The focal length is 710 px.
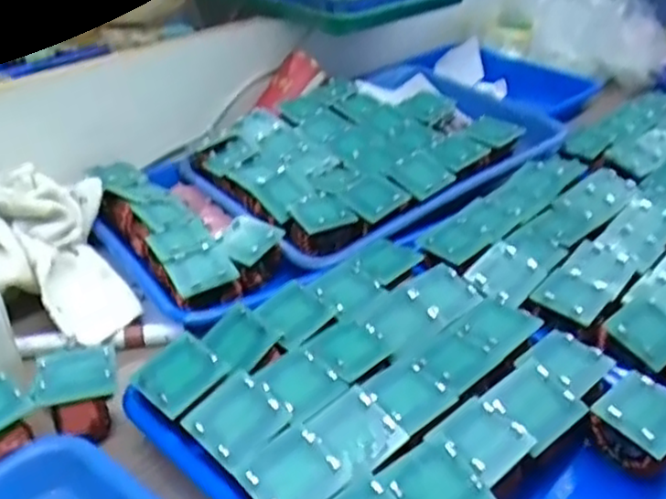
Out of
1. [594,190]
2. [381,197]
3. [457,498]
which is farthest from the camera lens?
[594,190]

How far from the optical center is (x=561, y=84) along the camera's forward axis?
120.1 centimetres

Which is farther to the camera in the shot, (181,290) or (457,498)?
(181,290)

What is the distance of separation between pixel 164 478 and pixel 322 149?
385mm

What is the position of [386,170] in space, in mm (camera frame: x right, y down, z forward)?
(49, -73, 653)

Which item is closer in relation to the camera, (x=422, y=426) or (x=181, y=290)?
(x=422, y=426)

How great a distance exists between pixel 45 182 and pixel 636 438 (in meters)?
0.482

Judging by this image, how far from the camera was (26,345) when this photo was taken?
1.641 feet

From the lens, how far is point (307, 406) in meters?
0.413

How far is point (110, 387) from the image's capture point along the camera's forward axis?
0.428m

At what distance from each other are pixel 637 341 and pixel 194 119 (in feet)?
1.735

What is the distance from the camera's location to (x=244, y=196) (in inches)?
26.15

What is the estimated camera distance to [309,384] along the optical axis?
0.431 m

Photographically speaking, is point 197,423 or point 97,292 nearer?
point 197,423

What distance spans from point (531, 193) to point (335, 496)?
0.404 m

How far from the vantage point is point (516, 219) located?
63.4cm

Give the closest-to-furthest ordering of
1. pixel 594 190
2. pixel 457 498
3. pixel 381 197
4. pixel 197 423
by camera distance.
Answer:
pixel 457 498 < pixel 197 423 < pixel 381 197 < pixel 594 190

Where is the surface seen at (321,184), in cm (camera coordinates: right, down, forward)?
(-1.1, -6.0, 64.9)

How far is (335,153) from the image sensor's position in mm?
700

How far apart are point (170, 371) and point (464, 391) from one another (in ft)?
0.591

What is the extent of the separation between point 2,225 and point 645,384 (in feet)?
1.558

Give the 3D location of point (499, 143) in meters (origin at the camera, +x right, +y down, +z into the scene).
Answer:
(0.167, -0.106, 0.706)

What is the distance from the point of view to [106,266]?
575 millimetres
